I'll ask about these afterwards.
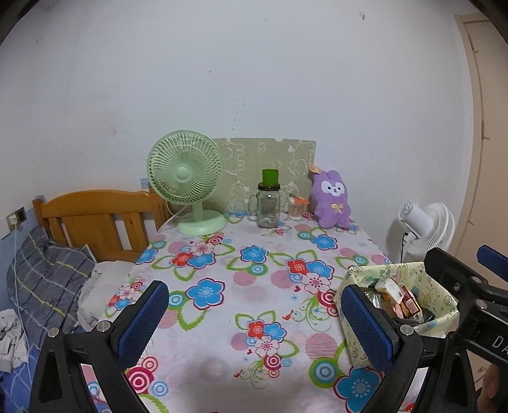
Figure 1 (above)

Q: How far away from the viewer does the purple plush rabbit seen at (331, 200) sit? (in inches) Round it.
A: 26
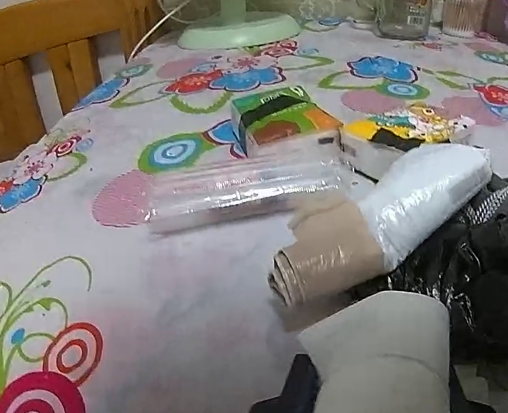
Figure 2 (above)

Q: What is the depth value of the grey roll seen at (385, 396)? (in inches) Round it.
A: 3
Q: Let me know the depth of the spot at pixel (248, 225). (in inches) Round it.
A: 8
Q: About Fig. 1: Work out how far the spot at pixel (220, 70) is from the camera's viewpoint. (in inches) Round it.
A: 24
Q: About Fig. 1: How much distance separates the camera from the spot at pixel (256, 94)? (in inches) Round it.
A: 26
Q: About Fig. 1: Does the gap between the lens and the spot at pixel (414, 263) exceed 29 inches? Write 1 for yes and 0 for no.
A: 0
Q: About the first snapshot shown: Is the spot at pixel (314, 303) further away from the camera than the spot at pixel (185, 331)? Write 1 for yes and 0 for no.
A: 1
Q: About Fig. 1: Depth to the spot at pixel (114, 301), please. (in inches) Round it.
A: 13
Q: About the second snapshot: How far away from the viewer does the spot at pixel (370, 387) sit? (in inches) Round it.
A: 3
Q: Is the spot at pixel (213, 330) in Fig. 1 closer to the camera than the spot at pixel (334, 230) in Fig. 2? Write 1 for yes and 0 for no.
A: 0
